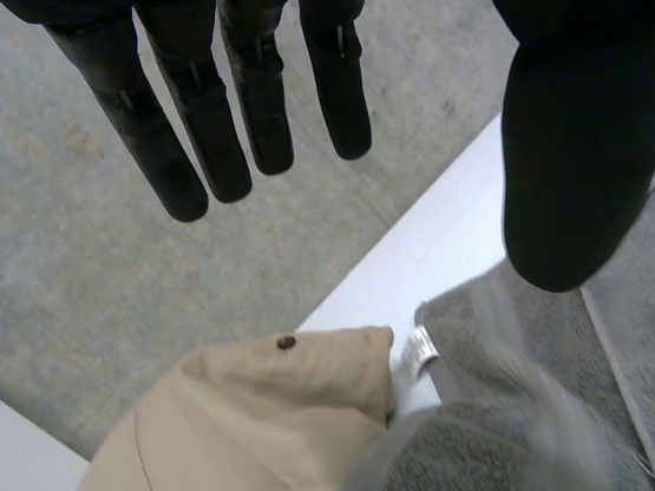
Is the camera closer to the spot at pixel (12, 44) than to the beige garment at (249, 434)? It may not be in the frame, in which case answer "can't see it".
no

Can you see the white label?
yes

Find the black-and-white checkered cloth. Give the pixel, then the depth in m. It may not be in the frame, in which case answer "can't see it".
can't see it

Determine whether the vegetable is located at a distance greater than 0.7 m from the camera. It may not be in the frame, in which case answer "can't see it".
can't see it

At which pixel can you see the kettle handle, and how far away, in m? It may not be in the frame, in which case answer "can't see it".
can't see it

